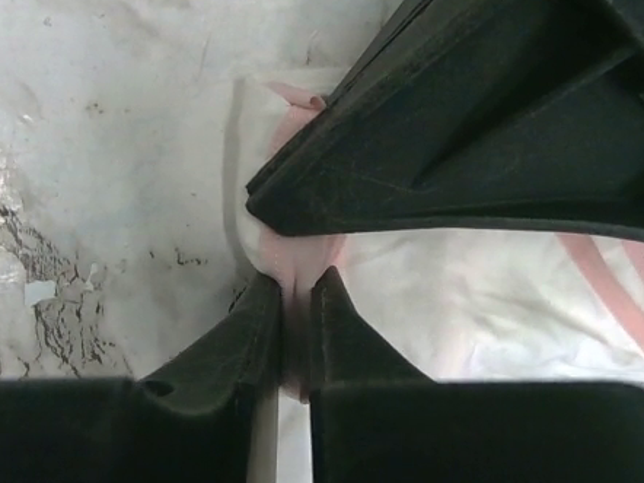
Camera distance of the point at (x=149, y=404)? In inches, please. 1.6
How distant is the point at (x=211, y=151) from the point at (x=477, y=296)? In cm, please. 8.9
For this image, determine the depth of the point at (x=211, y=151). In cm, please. 13.8
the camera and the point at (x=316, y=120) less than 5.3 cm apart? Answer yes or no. No
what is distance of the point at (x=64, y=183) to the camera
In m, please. 0.131
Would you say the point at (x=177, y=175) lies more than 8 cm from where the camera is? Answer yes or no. Yes
